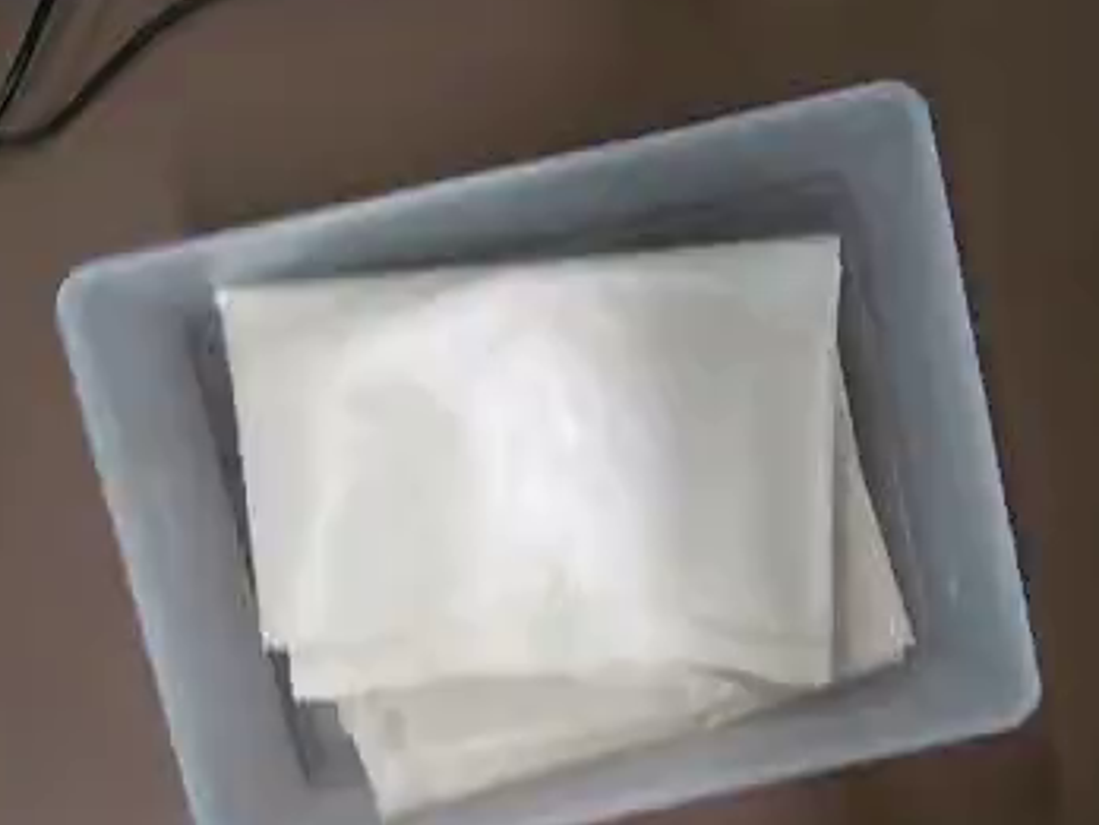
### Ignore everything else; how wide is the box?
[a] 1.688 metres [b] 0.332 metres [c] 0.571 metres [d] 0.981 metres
b

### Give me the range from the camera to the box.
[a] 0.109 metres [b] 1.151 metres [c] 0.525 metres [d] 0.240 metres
c

